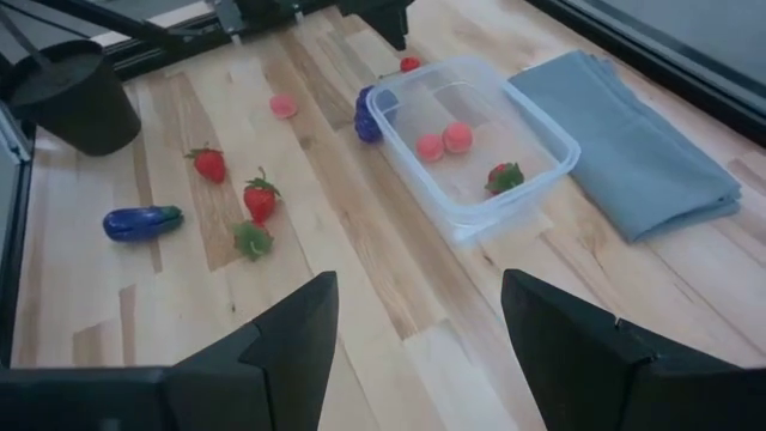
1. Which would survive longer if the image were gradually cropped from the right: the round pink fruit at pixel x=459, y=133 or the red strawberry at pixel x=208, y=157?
the red strawberry
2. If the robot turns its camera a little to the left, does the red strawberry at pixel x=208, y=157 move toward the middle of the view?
yes
